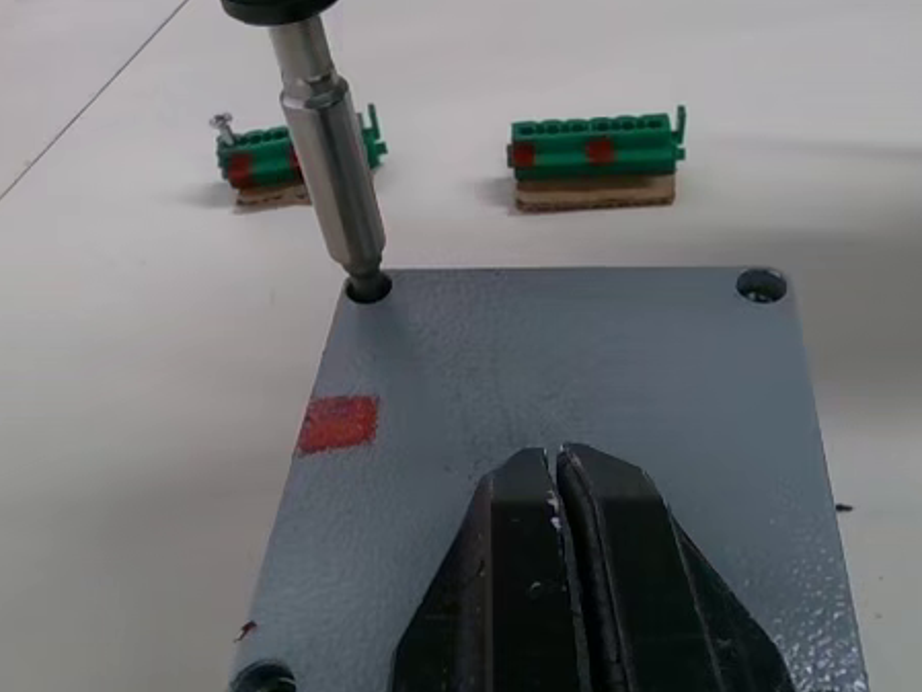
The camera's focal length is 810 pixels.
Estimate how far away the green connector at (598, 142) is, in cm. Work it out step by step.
Real size ≈ 4.9 cm
Edge pixels: (507, 147), (683, 139)
Size in pixels = sqrt((683 - 507)^2 + (147 - 139)^2) = 176 px
Depth = focal length * real size / size in pixels = 810 * 4.9 / 176 = 22.6 cm
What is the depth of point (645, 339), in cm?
11.7
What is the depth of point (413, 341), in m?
0.120
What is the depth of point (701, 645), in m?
0.064
